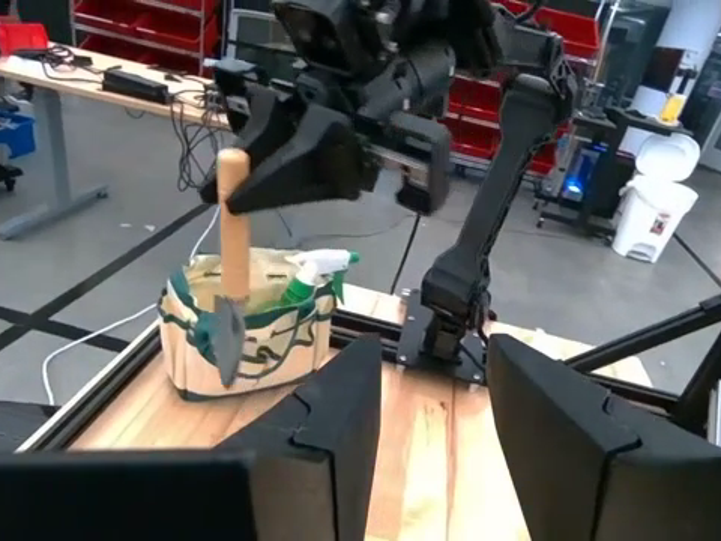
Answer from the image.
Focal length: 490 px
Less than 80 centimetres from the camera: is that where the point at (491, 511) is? yes
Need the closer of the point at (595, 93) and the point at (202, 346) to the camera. the point at (202, 346)
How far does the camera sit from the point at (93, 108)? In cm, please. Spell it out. four hundred twenty-six centimetres
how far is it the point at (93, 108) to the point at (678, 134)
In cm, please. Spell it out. four hundred sixty-two centimetres
